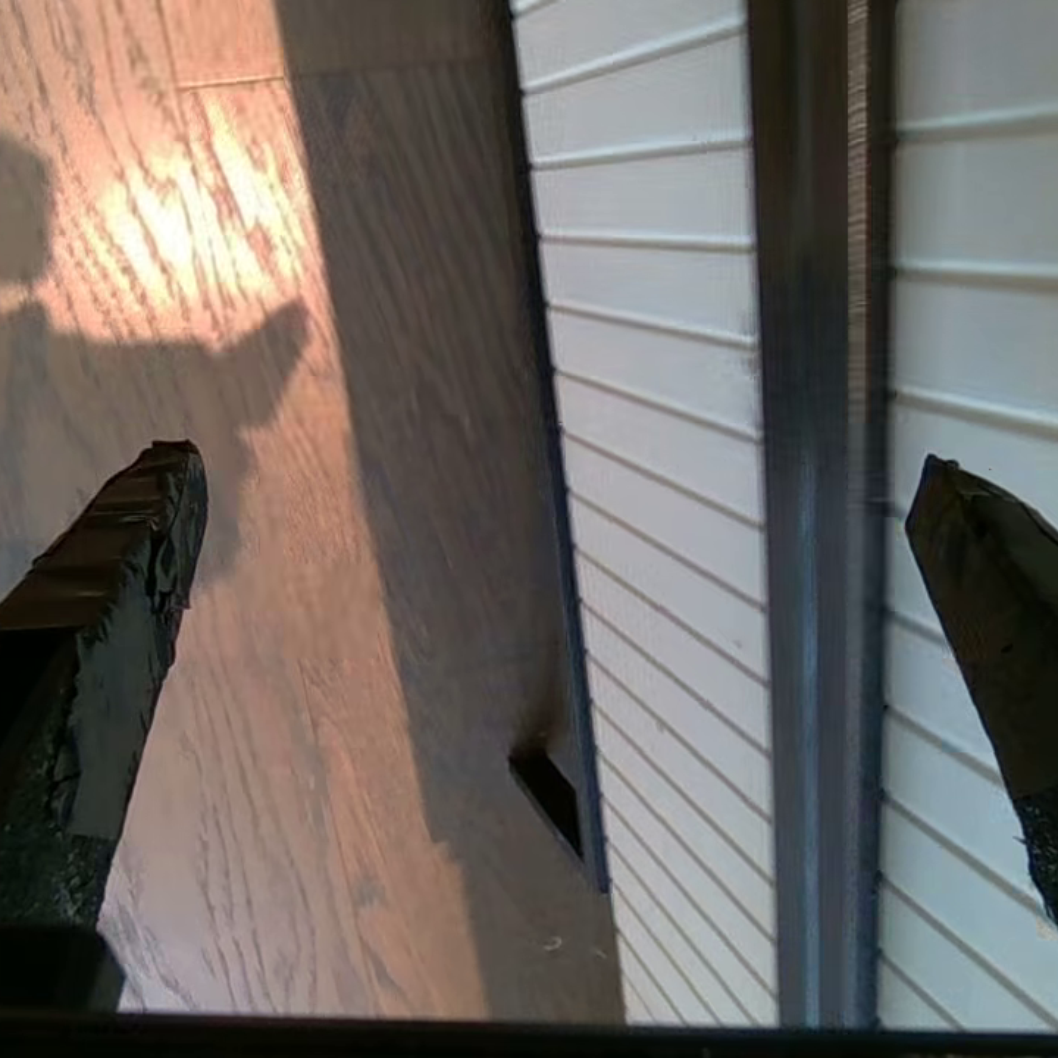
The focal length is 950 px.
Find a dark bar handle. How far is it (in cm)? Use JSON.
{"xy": [808, 515], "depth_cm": 18.4}
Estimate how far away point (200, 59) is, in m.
0.372
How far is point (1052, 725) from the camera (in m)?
0.091
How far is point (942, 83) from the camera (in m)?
0.141
